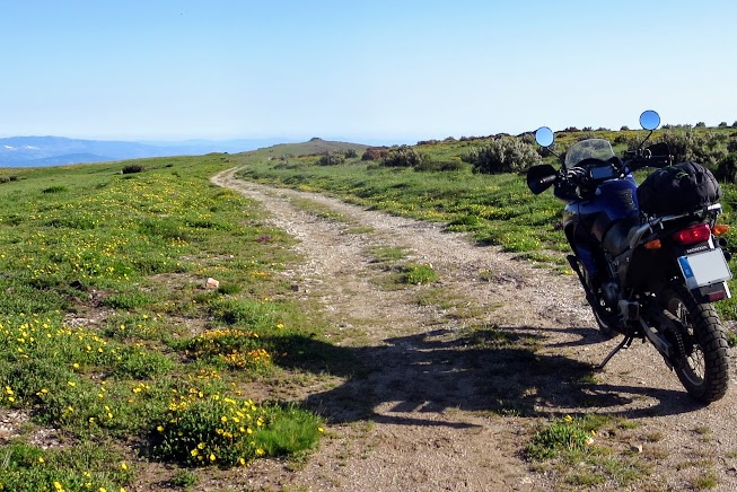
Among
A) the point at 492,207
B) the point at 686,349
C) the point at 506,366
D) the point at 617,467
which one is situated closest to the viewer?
the point at 617,467

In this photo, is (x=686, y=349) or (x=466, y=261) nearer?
(x=686, y=349)

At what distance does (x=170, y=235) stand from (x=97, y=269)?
5.79 meters

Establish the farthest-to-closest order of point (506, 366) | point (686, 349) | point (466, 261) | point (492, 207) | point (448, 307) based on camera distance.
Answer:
1. point (492, 207)
2. point (466, 261)
3. point (448, 307)
4. point (506, 366)
5. point (686, 349)

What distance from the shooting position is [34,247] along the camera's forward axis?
15300 millimetres

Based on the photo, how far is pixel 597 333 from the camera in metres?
9.85

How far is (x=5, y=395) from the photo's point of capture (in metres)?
7.27

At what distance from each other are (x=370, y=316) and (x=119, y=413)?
17.2 ft

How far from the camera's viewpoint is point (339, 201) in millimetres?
32312

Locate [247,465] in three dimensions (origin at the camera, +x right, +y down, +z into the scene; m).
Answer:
(-1.13, 2.06, 6.22)

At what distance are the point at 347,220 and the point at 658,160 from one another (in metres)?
16.8

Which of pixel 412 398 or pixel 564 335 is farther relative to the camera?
pixel 564 335

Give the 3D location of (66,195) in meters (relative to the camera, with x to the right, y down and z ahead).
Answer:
(-14.06, -2.34, 30.53)

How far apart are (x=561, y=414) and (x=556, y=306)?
14.9 feet

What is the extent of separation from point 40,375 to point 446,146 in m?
65.4

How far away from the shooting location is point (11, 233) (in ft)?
58.5

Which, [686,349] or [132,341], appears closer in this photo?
[686,349]

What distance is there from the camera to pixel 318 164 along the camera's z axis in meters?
74.1

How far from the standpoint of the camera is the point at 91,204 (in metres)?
24.3

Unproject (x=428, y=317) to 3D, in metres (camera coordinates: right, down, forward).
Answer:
(1.02, 1.22, 11.16)

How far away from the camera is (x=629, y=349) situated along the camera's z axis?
9.06m

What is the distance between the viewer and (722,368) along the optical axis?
6.71 m

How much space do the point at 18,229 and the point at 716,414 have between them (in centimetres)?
1809
